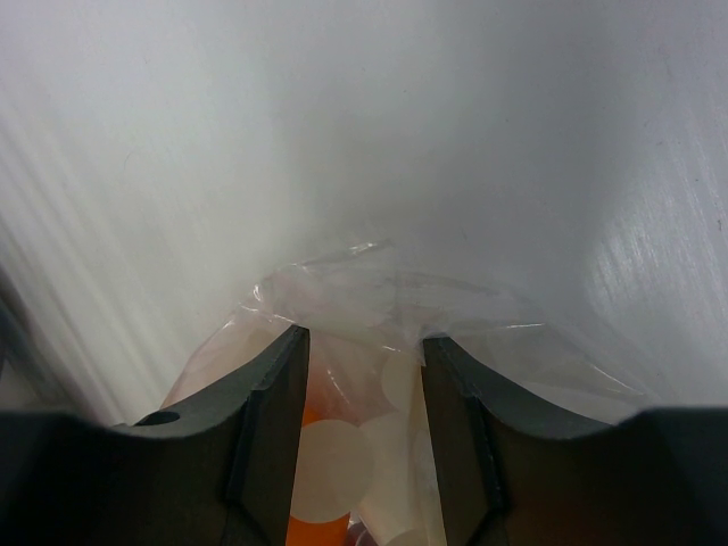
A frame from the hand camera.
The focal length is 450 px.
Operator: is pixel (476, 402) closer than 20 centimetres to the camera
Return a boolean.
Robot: True
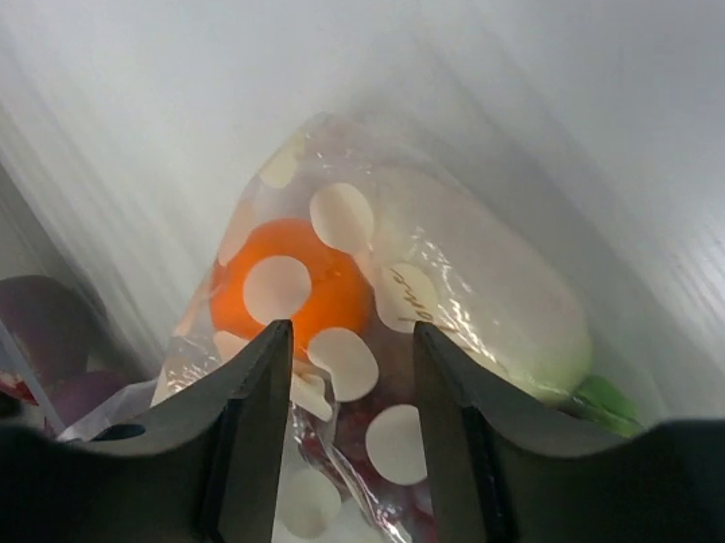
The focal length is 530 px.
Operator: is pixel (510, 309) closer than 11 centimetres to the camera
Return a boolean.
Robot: False
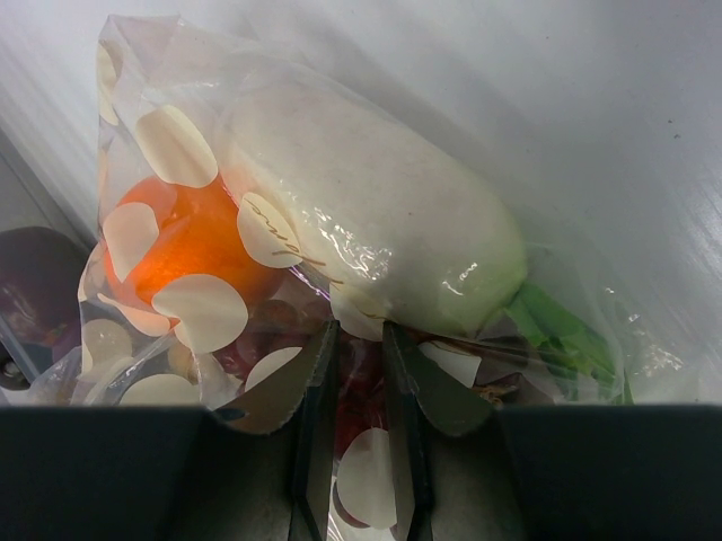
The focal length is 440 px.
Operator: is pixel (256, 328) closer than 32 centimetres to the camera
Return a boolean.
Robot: True
